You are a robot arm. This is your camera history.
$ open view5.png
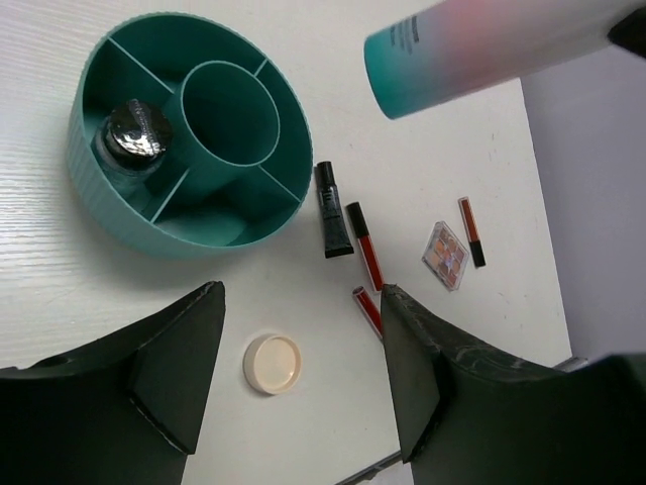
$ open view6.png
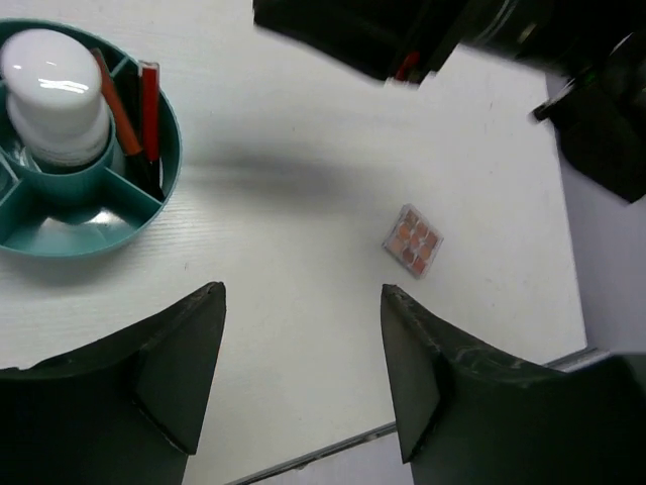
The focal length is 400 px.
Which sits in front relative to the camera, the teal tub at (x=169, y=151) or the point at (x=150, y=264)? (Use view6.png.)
Looks like the teal tub at (x=169, y=151).
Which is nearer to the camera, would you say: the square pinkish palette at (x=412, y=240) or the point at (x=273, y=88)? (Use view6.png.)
It looks like the point at (x=273, y=88) is nearer.
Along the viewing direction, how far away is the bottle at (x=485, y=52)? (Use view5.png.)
About 16.9cm.
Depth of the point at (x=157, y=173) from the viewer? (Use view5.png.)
25.3cm.
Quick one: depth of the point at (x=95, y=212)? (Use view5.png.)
Estimated at 24.3cm.
